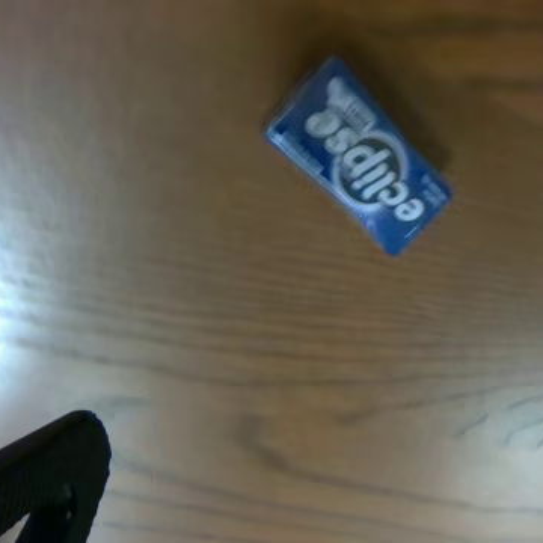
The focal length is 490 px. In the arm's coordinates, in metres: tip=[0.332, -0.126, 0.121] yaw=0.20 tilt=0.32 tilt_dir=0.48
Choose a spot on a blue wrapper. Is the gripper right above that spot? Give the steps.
Blue wrapper: at (332, 130)
Where the gripper would land: (248, 252)
Error right in the image ~ 0.031 m
Error up in the image ~ 0.053 m
Image right, in the arm's axes = (cos(yaw), sin(yaw)) = (cos(0.20), sin(0.20)) = (0.980, 0.199)
Image up, in the arm's axes = (-sin(yaw), cos(yaw)) = (-0.199, 0.980)
Move = error right * image right + error up * image up = 0.031 * (0.980, 0.199) + 0.053 * (-0.199, 0.980) = (0.020, 0.058) m
Goal = tip + move = (0.332, -0.126) + (0.020, 0.058) = (0.352, -0.068) m
Distance to move = sqrt(0.020**2 + 0.058**2) = 0.061 m
Lined up (within 0.02 m)? 0.061 >= 0.02, so no
